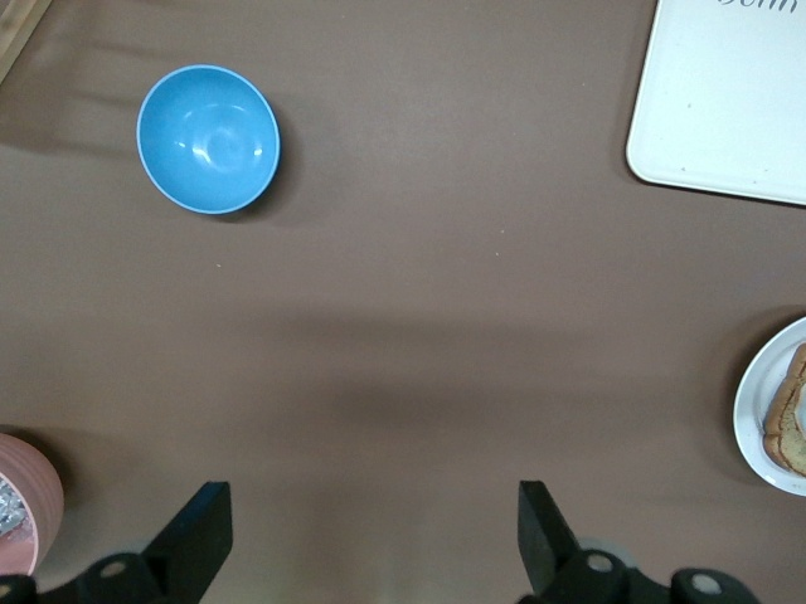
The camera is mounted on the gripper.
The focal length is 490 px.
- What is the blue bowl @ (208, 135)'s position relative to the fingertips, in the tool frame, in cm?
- 19.2 centimeters to the left, 20.8 centimeters up and 34.7 centimeters forward
